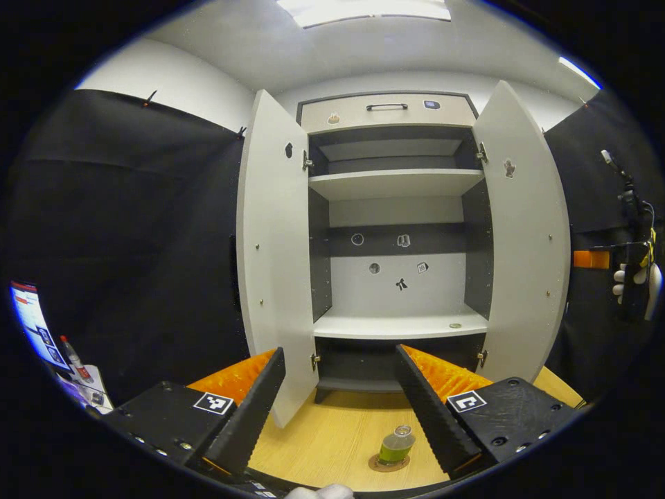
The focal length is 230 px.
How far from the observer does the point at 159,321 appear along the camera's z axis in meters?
0.666

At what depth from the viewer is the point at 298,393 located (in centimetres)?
41.4

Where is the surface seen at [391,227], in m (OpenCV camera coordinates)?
(0.201, -0.086, 0.741)

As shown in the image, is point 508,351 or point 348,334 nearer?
point 508,351

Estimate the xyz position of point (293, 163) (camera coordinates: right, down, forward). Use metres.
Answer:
(-0.090, -0.222, 0.462)

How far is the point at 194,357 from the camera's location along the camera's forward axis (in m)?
0.771

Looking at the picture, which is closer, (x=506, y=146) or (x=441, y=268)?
(x=506, y=146)

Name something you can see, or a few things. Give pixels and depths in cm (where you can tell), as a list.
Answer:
- round coaster [385,464]
- wooden table [340,436]
- cabinet [400,208]: 73.2 cm

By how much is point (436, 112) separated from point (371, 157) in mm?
325

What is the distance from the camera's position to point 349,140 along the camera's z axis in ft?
1.932

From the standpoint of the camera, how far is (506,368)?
281mm

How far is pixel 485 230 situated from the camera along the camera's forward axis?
1.591ft

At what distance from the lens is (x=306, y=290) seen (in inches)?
20.34

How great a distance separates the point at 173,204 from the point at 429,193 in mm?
1027

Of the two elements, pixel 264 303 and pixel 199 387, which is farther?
pixel 264 303

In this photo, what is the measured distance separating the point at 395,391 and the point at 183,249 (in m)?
1.004

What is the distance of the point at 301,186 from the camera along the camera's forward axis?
0.510m

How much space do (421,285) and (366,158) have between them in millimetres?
553
